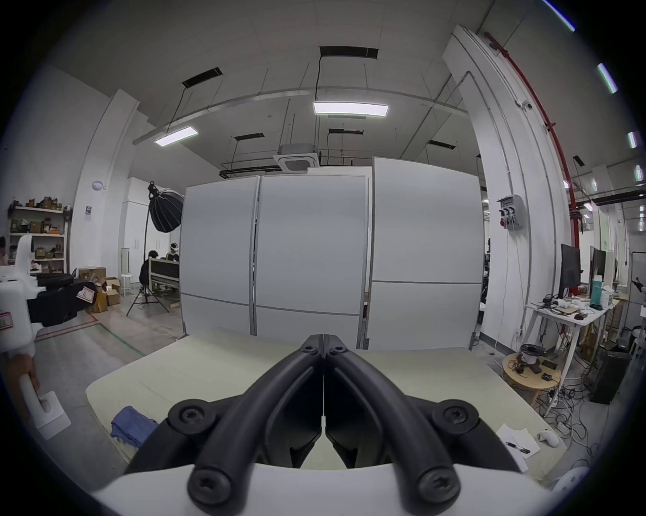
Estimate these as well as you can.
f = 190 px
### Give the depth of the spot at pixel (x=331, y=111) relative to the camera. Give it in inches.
Approx. 101.0 inches

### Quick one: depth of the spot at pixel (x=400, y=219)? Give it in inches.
Approx. 60.4 inches

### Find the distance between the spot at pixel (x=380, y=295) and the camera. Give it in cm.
Approx. 155.1 centimetres

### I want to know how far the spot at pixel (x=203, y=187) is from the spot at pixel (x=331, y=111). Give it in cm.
Approx. 236.4 centimetres

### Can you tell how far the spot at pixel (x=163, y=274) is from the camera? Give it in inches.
Approx. 119.8 inches

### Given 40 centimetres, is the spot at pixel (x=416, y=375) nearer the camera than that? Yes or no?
No

